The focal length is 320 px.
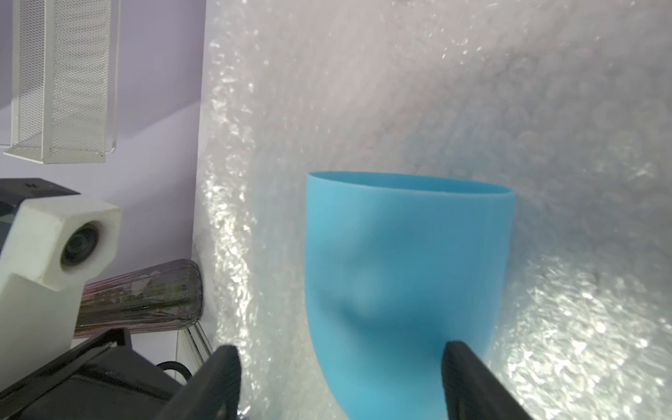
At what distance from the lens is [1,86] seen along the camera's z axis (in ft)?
1.357

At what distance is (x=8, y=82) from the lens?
0.417m

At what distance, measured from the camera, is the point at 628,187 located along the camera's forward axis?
0.364ft

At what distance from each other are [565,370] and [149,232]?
60.2cm

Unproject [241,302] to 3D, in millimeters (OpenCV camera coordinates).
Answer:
(-115, 103, 397)

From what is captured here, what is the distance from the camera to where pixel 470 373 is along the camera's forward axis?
0.082m

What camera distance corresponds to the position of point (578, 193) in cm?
12.3

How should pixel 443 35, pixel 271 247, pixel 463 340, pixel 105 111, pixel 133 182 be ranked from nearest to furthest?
pixel 463 340 → pixel 443 35 → pixel 271 247 → pixel 105 111 → pixel 133 182

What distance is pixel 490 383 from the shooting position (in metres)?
0.078

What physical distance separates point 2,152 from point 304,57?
0.462 m

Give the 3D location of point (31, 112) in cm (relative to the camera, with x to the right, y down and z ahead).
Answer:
(-41.6, -12.5, 42.5)

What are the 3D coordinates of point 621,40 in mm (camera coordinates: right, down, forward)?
(103, -57, 109)

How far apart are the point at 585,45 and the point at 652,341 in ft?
0.330

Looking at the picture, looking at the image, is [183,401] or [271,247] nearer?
[183,401]

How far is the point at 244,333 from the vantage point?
0.388 meters

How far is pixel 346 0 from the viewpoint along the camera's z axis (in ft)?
0.738

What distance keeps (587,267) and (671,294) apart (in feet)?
0.073

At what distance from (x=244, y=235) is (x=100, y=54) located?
0.933 feet

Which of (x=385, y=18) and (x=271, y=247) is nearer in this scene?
(x=385, y=18)

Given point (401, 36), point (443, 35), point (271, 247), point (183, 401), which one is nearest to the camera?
point (183, 401)

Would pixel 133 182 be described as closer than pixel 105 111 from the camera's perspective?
No

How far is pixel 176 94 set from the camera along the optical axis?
545 mm
